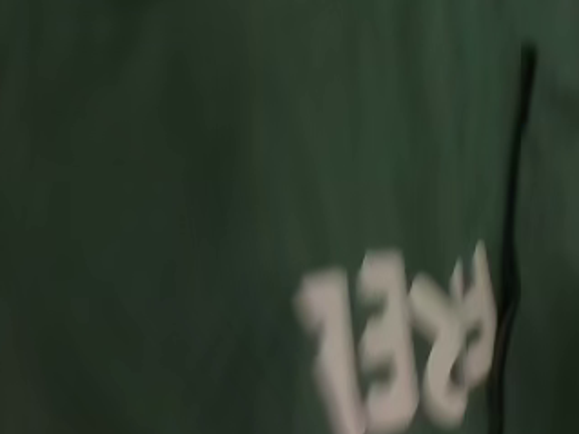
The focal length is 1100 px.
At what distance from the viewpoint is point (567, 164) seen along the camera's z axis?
499 millimetres

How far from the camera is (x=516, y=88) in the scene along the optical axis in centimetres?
46.7

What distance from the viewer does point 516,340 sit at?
1.458ft

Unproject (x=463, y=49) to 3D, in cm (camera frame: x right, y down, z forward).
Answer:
(6.7, -6.5, 42.5)

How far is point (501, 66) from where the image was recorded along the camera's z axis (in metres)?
0.456

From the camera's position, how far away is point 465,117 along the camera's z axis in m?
0.422

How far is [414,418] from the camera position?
1.203ft

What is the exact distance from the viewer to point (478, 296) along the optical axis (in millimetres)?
418

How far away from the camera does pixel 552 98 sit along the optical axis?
491 millimetres

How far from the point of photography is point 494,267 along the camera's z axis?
1.428 feet
